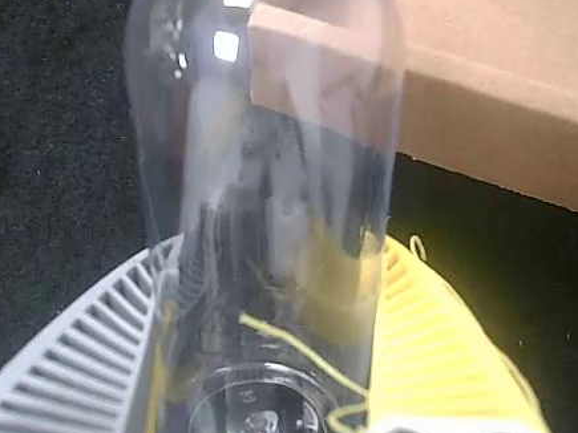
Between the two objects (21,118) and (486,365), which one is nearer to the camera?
(486,365)

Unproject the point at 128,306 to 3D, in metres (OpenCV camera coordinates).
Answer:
(-0.028, 0.016, 0.106)

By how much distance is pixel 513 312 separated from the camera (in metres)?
0.177

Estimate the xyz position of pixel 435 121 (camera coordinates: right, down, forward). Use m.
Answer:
(0.038, -0.025, 0.158)

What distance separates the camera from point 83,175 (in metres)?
0.183

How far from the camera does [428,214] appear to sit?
184 mm

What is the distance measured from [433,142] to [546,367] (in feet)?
0.226

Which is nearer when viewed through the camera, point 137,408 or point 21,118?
point 137,408

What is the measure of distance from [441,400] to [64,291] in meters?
0.122

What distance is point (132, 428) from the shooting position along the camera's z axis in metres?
0.090

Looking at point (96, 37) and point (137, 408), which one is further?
point (96, 37)

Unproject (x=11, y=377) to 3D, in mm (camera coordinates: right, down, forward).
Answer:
(-40, 23, 88)

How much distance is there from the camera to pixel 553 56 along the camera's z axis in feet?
0.634

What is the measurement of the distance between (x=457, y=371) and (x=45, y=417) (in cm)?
5.9

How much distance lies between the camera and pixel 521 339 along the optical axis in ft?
0.574

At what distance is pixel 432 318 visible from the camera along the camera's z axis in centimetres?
10.5

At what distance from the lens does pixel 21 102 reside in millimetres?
189

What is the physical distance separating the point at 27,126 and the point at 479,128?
13.5cm

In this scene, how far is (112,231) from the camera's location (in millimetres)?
179

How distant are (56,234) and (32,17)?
76mm

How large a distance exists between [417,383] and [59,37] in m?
0.163
